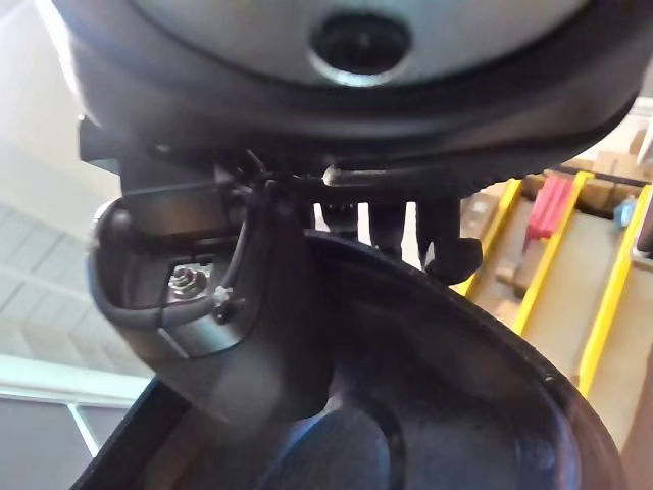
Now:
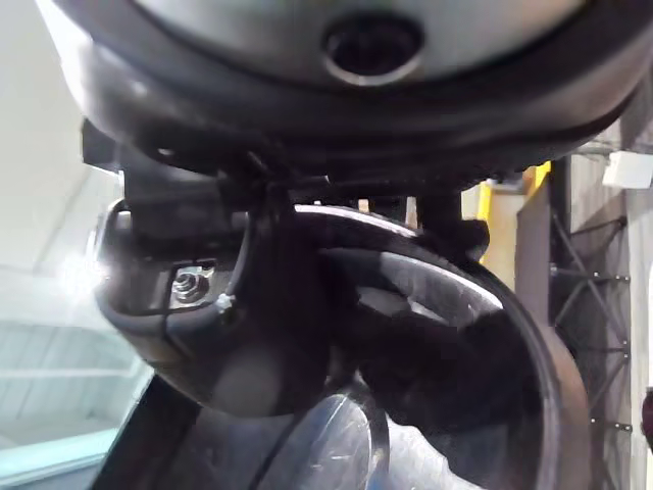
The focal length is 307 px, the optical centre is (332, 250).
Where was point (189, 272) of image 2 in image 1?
moved
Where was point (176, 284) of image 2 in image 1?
moved
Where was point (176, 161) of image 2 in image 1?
on the gripper
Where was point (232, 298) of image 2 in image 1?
moved
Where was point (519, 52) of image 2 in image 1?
on the gripper
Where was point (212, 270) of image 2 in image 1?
moved
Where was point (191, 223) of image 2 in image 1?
moved
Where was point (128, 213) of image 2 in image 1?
on the gripper
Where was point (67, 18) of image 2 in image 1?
on the gripper
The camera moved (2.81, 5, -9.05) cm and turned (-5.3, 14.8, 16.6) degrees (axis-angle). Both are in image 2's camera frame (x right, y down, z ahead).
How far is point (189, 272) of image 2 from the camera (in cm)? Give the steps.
In image 1: it moved, so can't triangulate
Depth by eye ≈ 8.0 cm
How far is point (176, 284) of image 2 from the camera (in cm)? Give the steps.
In image 1: it moved, so can't triangulate
Depth by eye ≈ 8.0 cm
